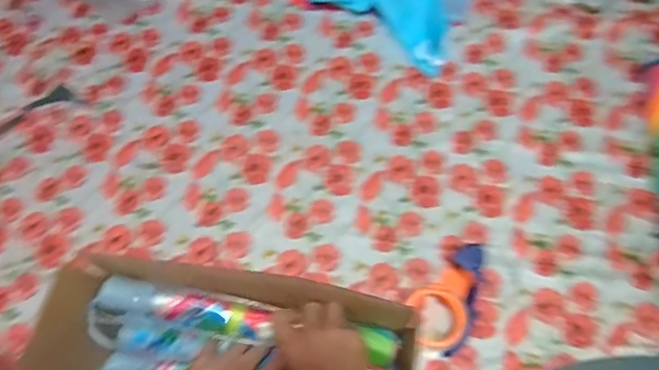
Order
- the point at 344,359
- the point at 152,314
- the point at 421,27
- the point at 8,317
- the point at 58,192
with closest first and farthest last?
1. the point at 344,359
2. the point at 152,314
3. the point at 8,317
4. the point at 58,192
5. the point at 421,27

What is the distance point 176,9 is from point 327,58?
1.000ft

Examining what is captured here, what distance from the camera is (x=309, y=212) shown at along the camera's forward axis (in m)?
0.687

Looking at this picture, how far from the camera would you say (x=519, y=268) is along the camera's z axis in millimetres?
652

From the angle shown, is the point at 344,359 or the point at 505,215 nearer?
the point at 344,359

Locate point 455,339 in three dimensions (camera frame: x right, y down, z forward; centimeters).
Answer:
(15.7, 19.3, 56.7)

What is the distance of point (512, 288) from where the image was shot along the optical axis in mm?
644

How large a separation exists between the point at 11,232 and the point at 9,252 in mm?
31

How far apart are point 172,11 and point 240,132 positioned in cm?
29.8

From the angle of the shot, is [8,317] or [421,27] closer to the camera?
[8,317]

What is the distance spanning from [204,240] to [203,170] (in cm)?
11.6

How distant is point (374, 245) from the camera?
0.663 m

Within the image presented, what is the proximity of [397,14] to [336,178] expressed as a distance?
319mm

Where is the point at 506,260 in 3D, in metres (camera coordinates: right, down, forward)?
(0.256, 0.110, 0.654)

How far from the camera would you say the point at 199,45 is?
32.26 inches

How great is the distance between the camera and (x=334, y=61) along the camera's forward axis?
0.798 metres

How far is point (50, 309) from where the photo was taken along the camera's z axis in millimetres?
453

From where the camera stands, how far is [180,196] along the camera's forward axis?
701mm

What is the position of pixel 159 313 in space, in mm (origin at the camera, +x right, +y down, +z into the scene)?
(-198, 150, 528)

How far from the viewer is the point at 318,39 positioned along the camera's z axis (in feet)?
2.673

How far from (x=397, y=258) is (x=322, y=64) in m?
0.364

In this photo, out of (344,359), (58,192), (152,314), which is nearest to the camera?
(344,359)

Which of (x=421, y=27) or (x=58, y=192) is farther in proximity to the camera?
(x=421, y=27)
